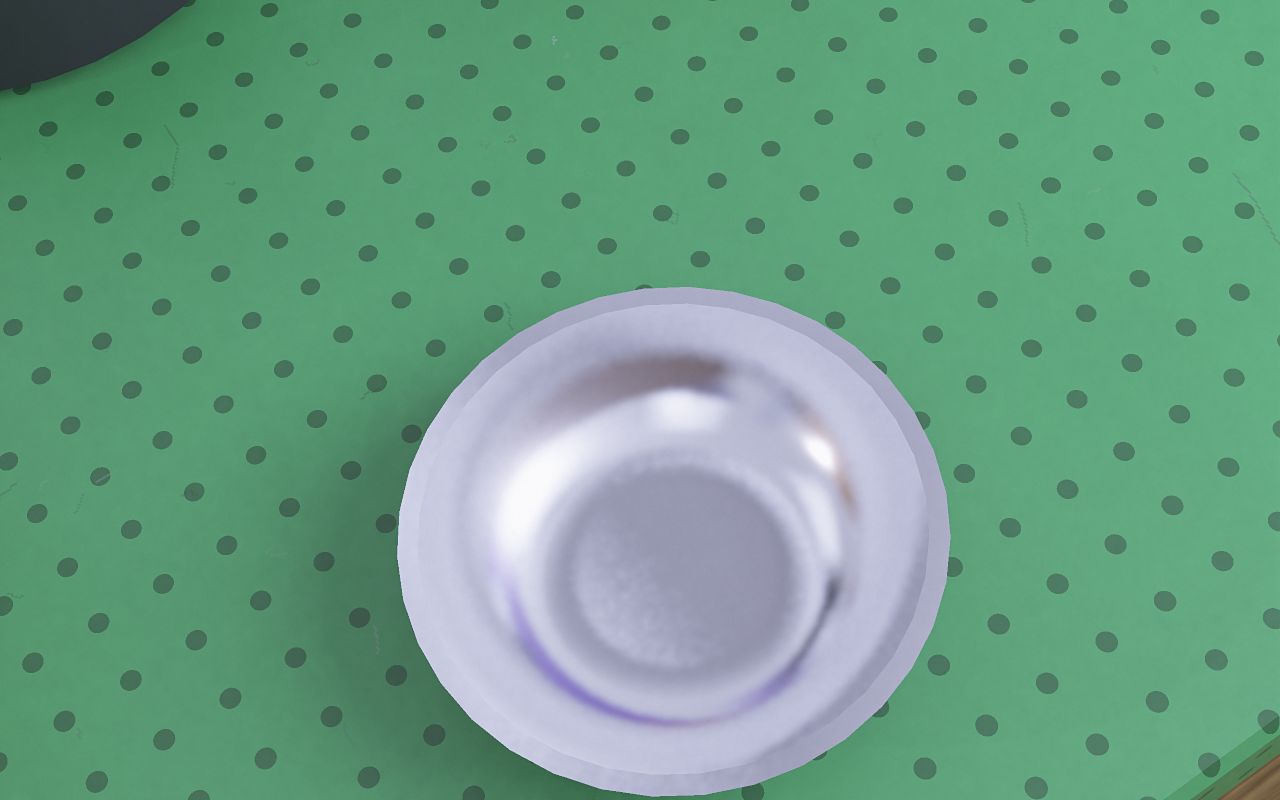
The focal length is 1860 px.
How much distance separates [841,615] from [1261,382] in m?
0.081

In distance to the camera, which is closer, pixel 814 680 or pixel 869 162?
pixel 814 680

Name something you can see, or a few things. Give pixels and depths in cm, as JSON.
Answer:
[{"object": "bowl", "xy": [673, 541], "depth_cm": 28.8}]

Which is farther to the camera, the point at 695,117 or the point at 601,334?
the point at 695,117

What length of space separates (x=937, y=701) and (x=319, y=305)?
0.122m

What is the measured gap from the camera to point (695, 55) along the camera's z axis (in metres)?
0.336

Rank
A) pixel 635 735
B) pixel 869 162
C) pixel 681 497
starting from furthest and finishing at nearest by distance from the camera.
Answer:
pixel 869 162, pixel 681 497, pixel 635 735

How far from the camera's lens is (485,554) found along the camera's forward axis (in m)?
0.283

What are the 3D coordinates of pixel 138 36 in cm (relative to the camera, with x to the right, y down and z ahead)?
(-9.1, -6.6, 33.9)

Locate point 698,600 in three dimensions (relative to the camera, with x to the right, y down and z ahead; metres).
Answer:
(0.009, 0.031, 0.283)

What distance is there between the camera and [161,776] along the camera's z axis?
0.279m

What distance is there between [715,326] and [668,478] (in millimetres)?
25

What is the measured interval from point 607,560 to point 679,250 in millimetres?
60

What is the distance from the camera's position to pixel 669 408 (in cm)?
29.5

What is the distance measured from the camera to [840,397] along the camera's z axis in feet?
0.931

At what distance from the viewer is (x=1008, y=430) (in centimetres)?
29.8

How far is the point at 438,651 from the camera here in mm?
263

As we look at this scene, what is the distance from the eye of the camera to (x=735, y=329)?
288mm
